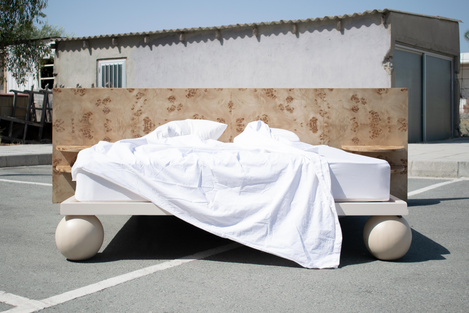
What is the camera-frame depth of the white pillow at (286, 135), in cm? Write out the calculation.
Opposite edges: (269, 128), (299, 140)
Real size parallel to the image plane ~ 32.9 cm
Apparent size = sqrt((299 - 269)**2 + (140 - 128)**2) = 32 px
Focal length ~ 410 px
Depth = focal length * real size / apparent size = 410 * 32.9 / 32 = 421.5 cm
